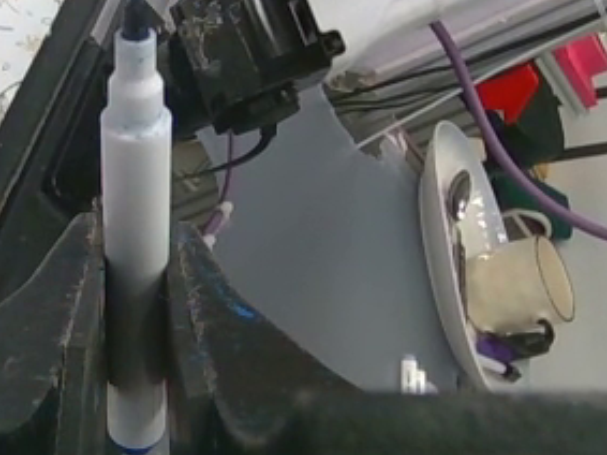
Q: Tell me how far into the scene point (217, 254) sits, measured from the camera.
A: Somewhere near 22.9 in.
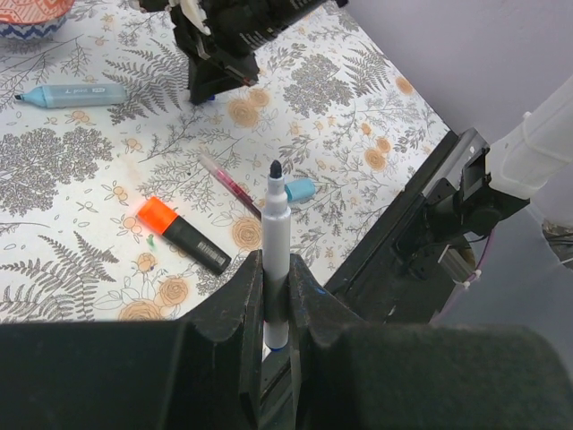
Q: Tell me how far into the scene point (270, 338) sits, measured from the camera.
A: Somewhere near 5.1 in.
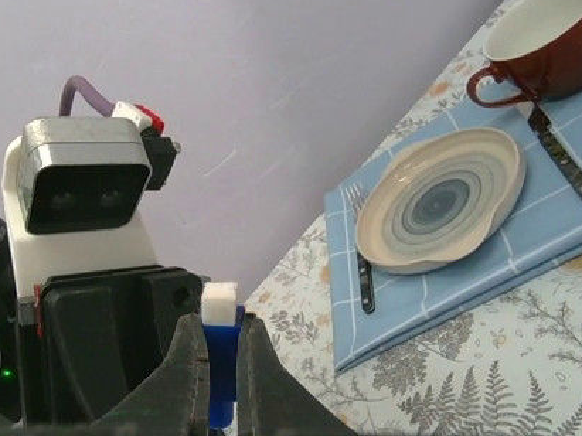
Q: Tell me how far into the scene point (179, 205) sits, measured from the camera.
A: Somewhere near 29.1 in.
